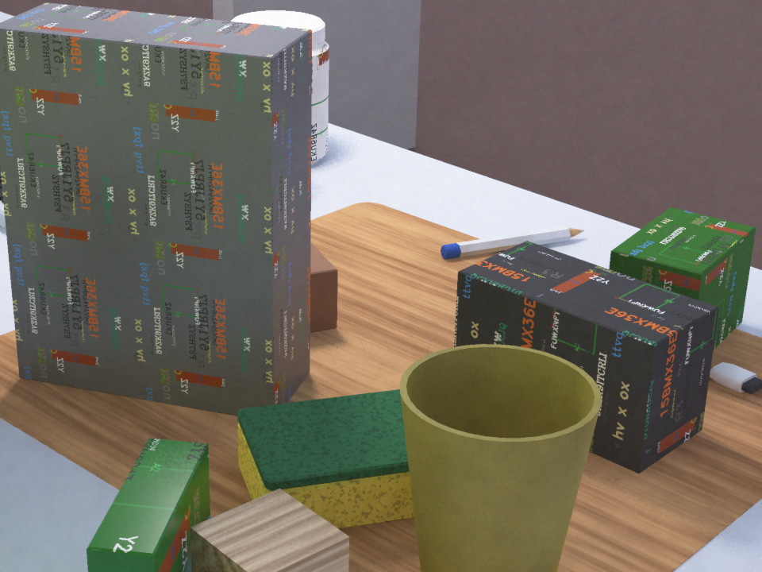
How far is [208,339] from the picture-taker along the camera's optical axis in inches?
30.13

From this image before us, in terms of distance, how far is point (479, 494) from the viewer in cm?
58.8

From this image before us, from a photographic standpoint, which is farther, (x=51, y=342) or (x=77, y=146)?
(x=51, y=342)

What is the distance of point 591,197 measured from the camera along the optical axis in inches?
121.76

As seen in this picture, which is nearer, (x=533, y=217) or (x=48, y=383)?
(x=48, y=383)

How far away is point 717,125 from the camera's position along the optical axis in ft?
11.766

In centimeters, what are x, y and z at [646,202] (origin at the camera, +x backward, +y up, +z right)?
(-307.0, 18.2, 58.1)

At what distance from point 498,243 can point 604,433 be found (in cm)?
27.9

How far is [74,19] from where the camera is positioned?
2.455 feet

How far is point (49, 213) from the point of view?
762 millimetres

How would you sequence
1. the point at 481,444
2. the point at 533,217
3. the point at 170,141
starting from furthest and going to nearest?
the point at 533,217
the point at 170,141
the point at 481,444

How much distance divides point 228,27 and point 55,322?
194mm

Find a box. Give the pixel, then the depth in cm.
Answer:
(155, 511), 57.4 cm

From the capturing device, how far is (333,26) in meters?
3.039

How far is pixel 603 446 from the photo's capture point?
2.452 ft

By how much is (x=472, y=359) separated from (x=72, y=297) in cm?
25.2

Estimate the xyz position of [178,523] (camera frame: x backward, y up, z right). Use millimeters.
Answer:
(-582, -98, -84)

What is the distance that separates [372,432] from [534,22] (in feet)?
13.014
